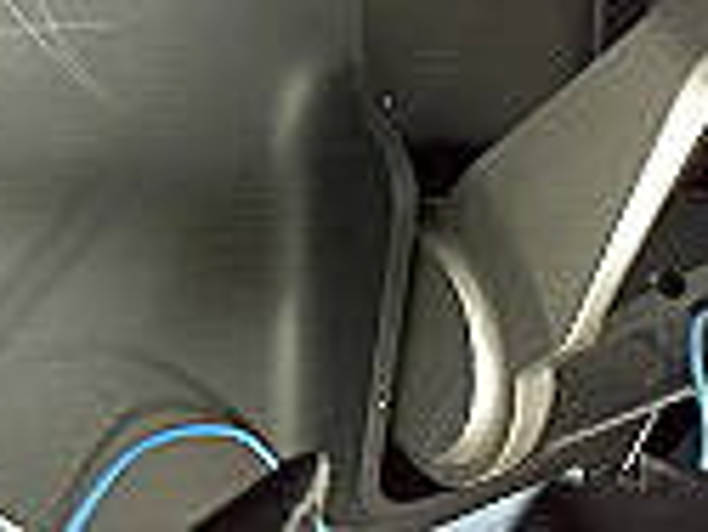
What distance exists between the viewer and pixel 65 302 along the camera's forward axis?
0.617 ft

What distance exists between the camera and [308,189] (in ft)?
0.696

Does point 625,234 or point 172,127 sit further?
point 172,127

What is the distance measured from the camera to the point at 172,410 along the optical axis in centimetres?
21.6

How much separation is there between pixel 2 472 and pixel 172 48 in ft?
0.544

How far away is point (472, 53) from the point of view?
0.897 feet

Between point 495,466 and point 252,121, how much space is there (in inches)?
6.42

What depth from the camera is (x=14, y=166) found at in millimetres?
173

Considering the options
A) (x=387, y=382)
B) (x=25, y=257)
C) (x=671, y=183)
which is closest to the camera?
(x=671, y=183)

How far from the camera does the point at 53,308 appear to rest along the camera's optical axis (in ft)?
0.613

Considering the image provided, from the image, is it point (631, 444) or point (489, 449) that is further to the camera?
point (631, 444)

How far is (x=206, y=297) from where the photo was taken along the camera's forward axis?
0.211 metres

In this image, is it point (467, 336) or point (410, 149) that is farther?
point (410, 149)

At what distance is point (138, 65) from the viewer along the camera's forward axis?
182mm

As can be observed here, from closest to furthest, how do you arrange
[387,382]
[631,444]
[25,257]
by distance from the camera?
1. [25,257]
2. [387,382]
3. [631,444]

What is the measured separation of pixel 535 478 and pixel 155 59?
34.1cm

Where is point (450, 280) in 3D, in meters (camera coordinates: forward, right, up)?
(0.188, 0.036, -0.005)

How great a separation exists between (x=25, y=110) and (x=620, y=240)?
0.624 ft

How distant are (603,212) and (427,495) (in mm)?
189

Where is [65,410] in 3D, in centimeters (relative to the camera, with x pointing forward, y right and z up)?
(19.6, -10.8, -5.5)

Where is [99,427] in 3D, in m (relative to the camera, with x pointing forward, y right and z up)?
(0.203, -0.100, -0.064)

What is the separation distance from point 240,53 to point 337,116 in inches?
1.65

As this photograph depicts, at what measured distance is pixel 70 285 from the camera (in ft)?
0.617
